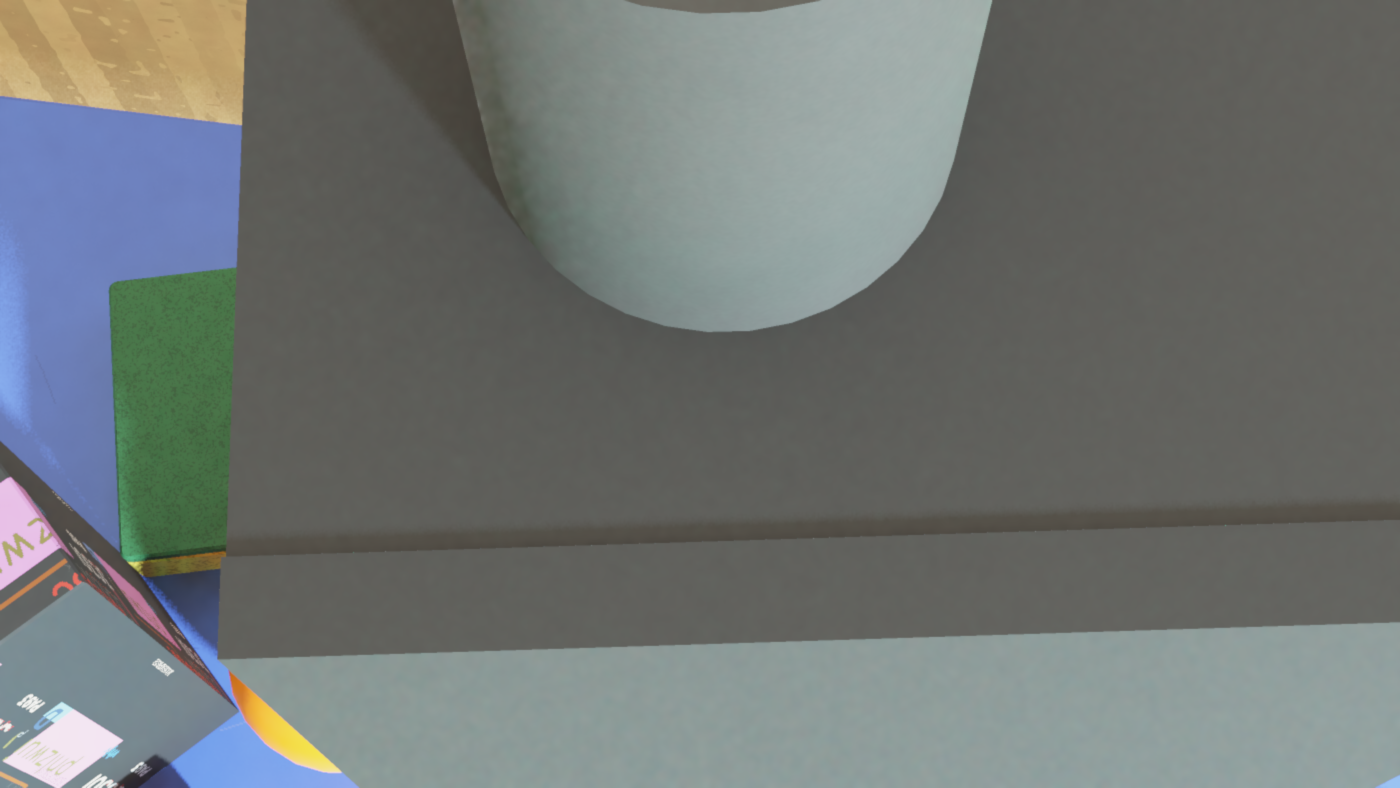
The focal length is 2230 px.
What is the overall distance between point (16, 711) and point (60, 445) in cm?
19.6

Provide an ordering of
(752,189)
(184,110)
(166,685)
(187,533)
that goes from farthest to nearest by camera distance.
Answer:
(184,110)
(187,533)
(166,685)
(752,189)

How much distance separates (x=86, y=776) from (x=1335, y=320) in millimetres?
544

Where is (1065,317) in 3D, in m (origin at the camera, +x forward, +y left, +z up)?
(0.285, -0.047, 0.010)

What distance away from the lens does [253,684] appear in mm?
287

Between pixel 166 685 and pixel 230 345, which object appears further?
pixel 230 345

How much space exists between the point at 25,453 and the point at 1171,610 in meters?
0.624

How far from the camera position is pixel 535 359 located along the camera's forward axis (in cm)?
28.4

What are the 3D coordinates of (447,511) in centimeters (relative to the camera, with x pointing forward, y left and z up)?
(27.8, 3.1, -1.5)

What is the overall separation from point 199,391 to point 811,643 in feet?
1.821

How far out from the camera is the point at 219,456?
785mm

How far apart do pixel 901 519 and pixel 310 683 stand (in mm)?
79

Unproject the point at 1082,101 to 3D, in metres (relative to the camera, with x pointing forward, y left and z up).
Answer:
(0.294, -0.050, 0.039)

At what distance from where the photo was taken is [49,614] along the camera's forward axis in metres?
0.598

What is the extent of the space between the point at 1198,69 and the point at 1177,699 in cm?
9.0

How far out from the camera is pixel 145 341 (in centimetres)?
79.9

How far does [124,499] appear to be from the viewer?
0.781 metres

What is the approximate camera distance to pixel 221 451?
786 millimetres

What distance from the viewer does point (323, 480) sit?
279 mm

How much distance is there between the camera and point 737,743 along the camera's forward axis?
13.56 inches

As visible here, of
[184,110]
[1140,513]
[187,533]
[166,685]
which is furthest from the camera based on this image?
[184,110]

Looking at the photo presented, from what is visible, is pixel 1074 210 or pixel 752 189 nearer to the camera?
pixel 752 189

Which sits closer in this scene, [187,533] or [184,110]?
[187,533]
